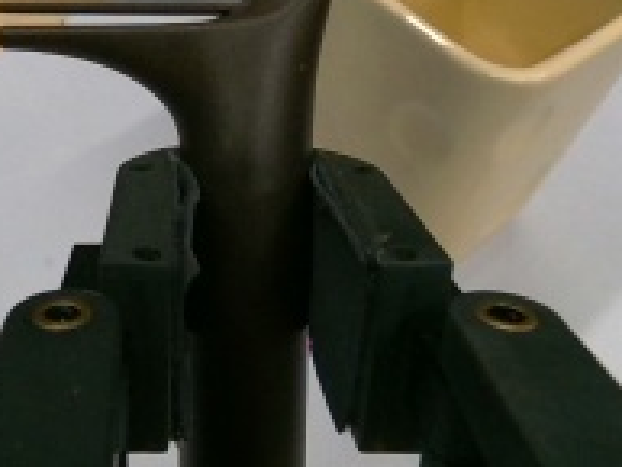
**How far from the camera would you say the comb at (246, 194) is (inches)? Just the number.**
3.8

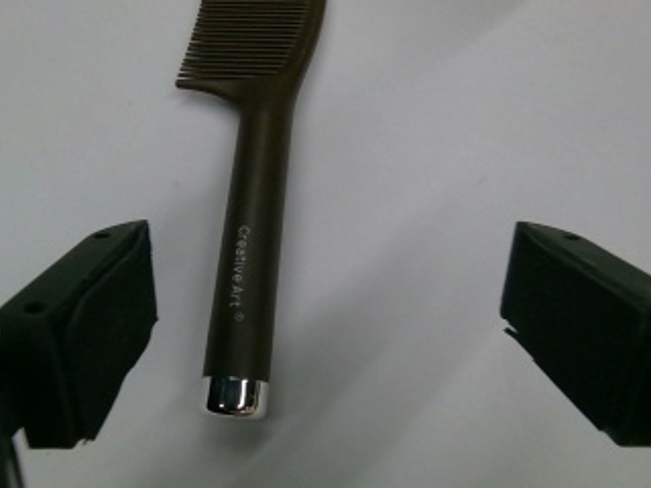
**How far from the camera would you say the comb at (253, 253) is (inches)? Just the number.**
5.1

